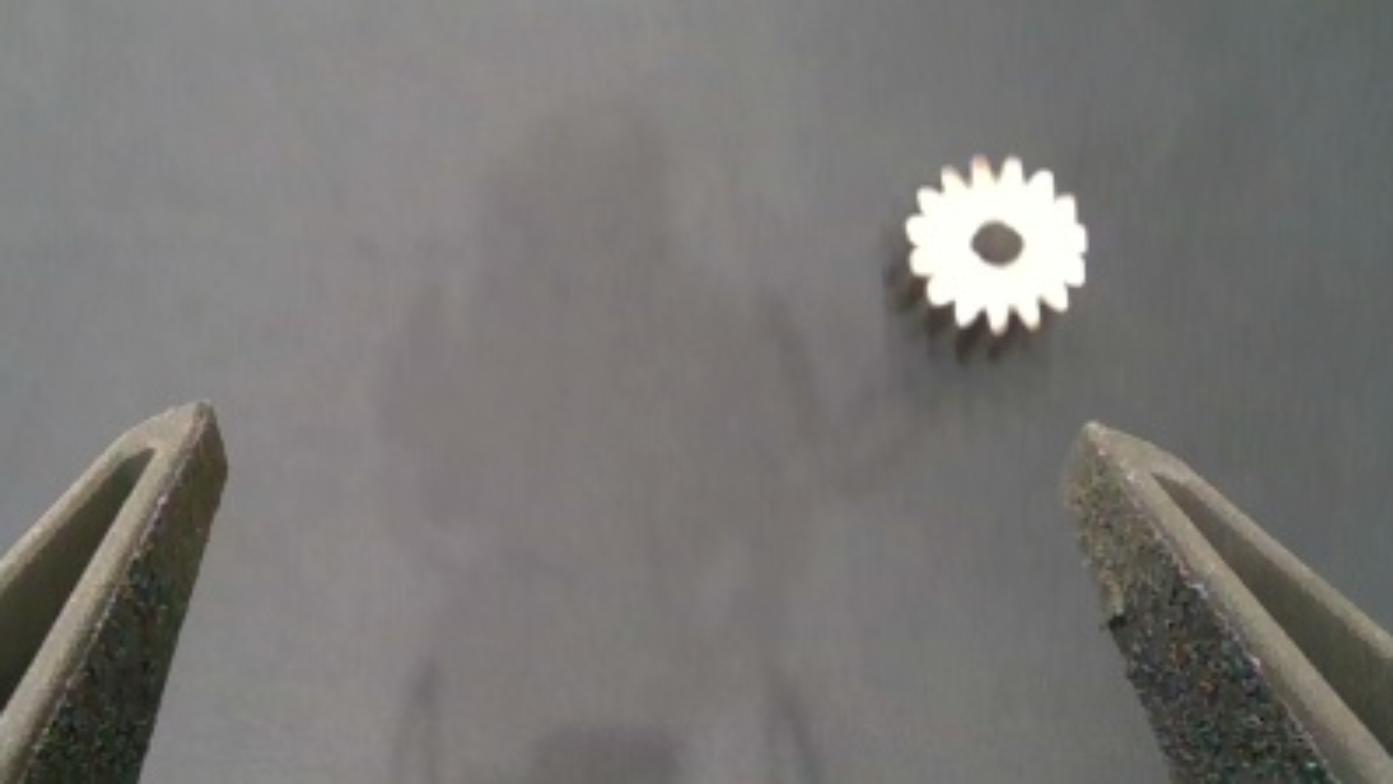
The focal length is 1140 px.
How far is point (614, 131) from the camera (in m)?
0.369
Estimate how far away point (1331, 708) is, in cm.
8.5
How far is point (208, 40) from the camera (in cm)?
38.1
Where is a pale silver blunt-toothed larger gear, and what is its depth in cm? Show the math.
Location: (995, 229)
Edge pixels: (919, 277), (1075, 214)
Span in pixels = √((1075 - 919)² + (277 - 214)²) = 168 px
Real span ≈ 4.9 cm
Depth = focal length × real span / span in pixels = 1140 × 4.9 / 168 = 33.2 cm
